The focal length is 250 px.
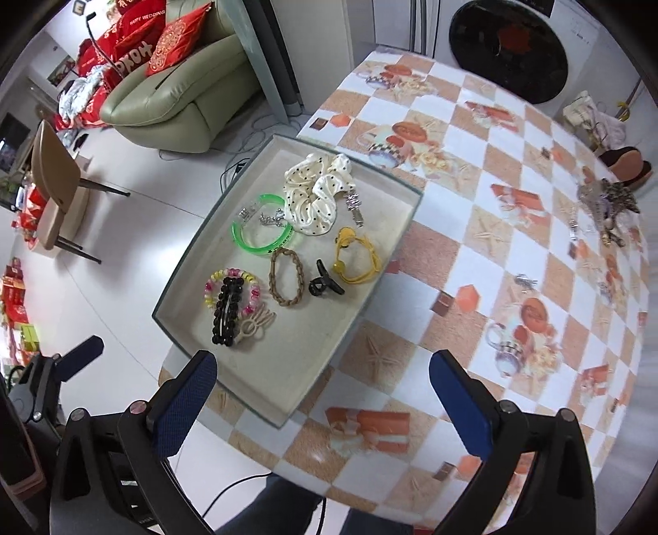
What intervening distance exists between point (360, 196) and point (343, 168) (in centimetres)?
5.0

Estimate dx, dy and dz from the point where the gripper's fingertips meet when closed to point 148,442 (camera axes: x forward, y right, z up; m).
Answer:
(-0.079, -0.052, -0.011)

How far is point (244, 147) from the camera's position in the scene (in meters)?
1.036

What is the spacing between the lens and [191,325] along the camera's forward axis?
291 mm

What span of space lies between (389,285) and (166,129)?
1065 millimetres

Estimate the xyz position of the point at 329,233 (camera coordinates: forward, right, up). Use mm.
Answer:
(286, 8, 54)

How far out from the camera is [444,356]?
0.097m

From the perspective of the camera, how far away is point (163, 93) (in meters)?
0.560

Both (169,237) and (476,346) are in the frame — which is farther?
(169,237)

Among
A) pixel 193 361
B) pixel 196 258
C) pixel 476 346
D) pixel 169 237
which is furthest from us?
pixel 169 237

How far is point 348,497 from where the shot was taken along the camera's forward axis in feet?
0.718

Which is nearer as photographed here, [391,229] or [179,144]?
[391,229]

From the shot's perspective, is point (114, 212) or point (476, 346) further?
point (114, 212)

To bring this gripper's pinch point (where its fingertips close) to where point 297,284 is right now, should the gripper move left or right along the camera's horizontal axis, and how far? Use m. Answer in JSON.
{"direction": "left", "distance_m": 0.028}

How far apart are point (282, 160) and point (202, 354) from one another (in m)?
0.297

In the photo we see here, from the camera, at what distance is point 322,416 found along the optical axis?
0.251 m

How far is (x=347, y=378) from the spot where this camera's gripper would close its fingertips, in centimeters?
14.6

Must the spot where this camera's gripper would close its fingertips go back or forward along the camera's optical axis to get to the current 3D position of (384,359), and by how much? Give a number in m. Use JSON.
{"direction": "forward", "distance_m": 0.125}

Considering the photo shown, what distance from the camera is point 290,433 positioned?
25.0 centimetres

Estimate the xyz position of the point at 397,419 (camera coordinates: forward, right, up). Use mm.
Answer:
(238, 82, -150)

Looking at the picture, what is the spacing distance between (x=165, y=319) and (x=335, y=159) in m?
0.287

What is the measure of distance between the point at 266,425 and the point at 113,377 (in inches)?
50.94

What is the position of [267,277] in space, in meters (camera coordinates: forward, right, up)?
(0.286, -0.063, 0.004)

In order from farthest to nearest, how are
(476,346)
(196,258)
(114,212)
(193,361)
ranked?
(114,212) > (196,258) > (476,346) > (193,361)

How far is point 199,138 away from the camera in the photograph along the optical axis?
0.816 meters

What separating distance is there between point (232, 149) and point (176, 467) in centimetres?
154.2

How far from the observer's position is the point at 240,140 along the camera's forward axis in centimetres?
105.2
